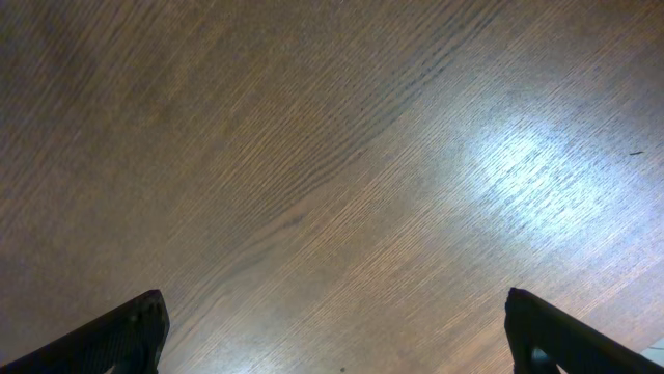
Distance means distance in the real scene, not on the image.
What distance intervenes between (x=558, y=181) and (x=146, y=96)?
0.33 metres

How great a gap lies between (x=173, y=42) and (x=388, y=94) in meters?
0.16

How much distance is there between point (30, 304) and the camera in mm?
296

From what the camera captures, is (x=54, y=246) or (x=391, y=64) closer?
(x=391, y=64)

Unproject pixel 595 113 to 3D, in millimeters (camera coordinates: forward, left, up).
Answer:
(264, -211, 57)

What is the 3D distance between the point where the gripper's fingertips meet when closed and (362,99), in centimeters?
18.7

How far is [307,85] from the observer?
0.25m

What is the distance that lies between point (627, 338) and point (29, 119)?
0.57 meters

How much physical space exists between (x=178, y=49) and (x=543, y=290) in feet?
1.24

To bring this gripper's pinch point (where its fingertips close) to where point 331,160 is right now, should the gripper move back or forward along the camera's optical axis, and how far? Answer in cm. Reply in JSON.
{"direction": "forward", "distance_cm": 17.1}

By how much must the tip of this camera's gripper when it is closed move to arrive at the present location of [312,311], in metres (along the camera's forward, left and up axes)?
(0.219, 0.015, -0.082)

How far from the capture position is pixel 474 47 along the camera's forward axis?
243mm

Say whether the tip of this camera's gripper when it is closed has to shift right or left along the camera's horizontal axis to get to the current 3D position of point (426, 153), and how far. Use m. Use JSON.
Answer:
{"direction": "right", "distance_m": 0.078}

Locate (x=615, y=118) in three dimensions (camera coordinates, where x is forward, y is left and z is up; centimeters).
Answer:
(26.7, -22.9, 5.3)

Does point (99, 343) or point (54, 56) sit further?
point (54, 56)

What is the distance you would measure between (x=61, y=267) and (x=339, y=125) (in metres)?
0.27

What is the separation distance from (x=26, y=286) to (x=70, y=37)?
216mm

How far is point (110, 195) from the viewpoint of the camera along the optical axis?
266mm

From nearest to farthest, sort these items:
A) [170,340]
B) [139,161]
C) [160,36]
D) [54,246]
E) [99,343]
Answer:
[99,343] < [160,36] < [139,161] < [54,246] < [170,340]

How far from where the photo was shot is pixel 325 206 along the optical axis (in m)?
0.28

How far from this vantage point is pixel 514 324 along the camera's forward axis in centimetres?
8.7

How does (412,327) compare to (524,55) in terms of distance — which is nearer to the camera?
(524,55)

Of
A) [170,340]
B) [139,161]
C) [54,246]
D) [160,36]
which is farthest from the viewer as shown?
[170,340]

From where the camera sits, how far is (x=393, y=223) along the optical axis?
11.32 inches

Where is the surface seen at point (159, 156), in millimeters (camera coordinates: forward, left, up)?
(258, 130, 23)

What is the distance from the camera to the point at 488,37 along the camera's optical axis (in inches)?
9.49

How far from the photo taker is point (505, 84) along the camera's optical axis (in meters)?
0.25
